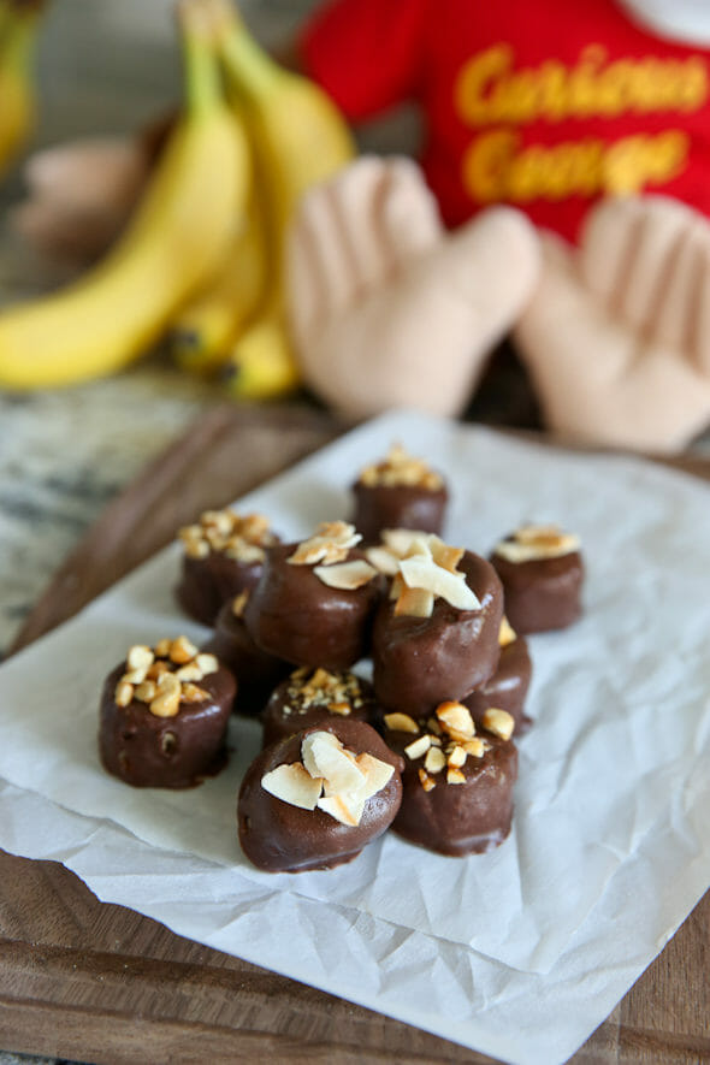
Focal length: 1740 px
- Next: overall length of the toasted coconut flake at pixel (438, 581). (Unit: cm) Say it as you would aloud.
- two centimetres
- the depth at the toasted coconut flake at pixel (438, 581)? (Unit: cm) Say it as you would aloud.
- forty-three centimetres
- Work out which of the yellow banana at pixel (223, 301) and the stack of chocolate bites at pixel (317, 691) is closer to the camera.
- the stack of chocolate bites
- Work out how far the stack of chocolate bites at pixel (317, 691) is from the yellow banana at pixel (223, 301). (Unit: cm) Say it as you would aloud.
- twenty-five centimetres
